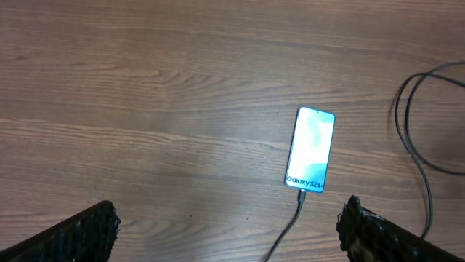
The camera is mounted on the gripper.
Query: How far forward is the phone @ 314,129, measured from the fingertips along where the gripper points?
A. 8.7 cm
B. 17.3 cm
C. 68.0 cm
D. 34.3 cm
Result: D
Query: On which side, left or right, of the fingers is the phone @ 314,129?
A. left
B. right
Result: B
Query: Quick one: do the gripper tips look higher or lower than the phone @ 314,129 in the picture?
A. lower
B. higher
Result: A
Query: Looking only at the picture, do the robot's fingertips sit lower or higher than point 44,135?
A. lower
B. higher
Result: A
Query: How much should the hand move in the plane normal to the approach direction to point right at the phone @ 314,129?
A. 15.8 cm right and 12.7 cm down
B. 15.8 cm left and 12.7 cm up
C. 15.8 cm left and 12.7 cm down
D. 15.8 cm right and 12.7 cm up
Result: A
